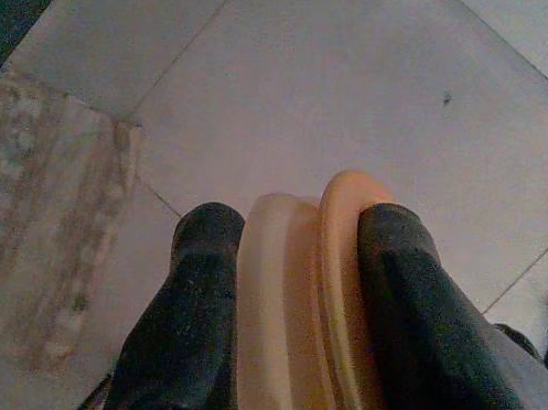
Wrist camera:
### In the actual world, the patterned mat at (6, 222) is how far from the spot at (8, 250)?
roughly 4.1 cm

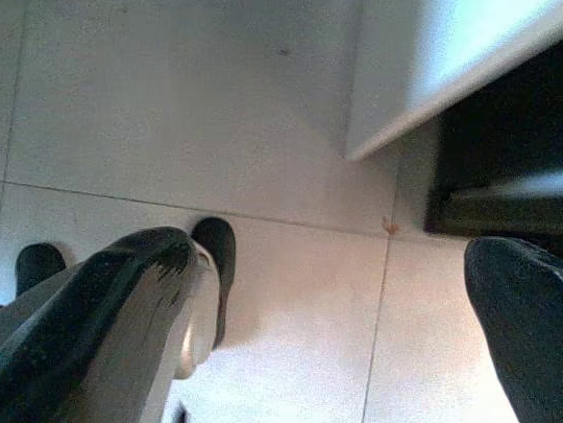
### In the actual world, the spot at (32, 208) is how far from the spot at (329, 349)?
roughly 47.1 cm

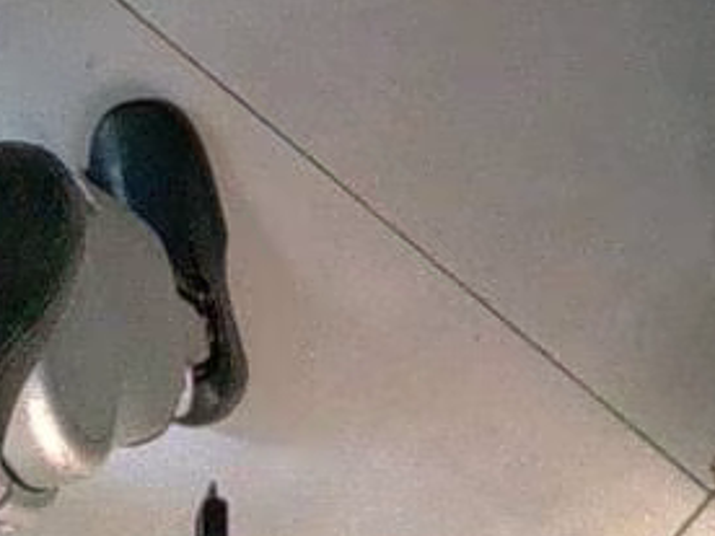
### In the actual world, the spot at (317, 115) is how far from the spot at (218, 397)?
roughly 17.5 cm

